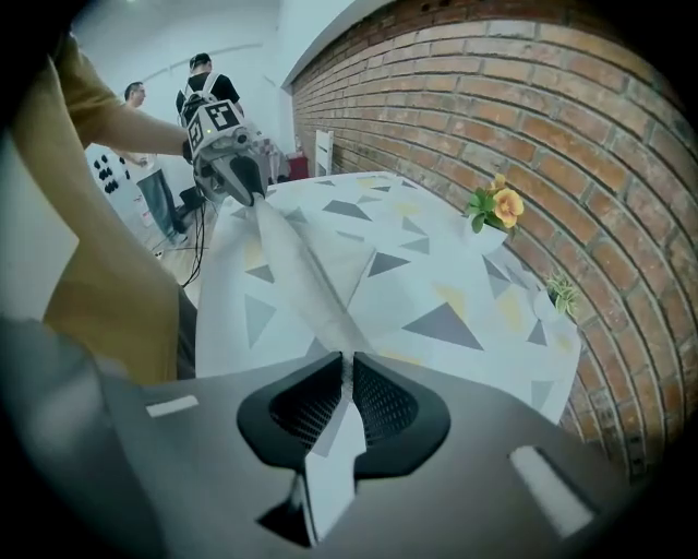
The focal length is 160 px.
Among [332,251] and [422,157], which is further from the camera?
[422,157]

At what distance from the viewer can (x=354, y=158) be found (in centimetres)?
78.2

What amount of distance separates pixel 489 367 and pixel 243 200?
42.8 centimetres

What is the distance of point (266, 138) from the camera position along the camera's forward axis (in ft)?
4.914

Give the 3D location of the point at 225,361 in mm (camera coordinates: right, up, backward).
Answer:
(-140, -99, -143)

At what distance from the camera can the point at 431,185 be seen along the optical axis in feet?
1.465

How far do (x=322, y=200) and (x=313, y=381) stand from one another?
0.393 m

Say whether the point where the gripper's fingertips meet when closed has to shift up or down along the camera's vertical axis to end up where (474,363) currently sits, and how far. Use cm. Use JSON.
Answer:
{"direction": "down", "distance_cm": 5.4}

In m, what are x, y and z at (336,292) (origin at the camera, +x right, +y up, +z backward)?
(-0.019, -0.025, -0.214)

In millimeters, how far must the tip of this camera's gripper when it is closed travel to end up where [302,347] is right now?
78

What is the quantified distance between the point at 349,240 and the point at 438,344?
21.0 centimetres

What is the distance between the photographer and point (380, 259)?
10.17 inches

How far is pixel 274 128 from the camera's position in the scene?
1.666 meters

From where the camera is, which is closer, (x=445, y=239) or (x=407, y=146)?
(x=445, y=239)

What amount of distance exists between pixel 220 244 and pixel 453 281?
423 millimetres

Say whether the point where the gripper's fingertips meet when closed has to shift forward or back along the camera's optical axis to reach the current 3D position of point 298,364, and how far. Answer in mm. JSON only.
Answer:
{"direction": "back", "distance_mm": 21}

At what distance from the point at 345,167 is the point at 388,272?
93.3cm

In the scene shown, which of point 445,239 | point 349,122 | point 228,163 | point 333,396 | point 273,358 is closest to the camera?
point 333,396

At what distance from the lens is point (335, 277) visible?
230mm

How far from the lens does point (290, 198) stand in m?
0.391

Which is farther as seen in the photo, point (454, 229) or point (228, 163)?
point (454, 229)

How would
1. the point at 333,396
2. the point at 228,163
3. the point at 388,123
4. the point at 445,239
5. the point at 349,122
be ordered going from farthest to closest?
the point at 349,122
the point at 388,123
the point at 445,239
the point at 228,163
the point at 333,396

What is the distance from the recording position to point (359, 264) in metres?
0.248

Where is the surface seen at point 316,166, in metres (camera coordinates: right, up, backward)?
(-0.274, 0.863, -1.175)

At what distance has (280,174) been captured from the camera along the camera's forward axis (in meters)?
2.017

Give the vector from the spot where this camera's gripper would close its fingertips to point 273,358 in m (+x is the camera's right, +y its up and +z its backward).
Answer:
(-0.076, -0.038, -0.047)

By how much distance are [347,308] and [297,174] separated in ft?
6.695
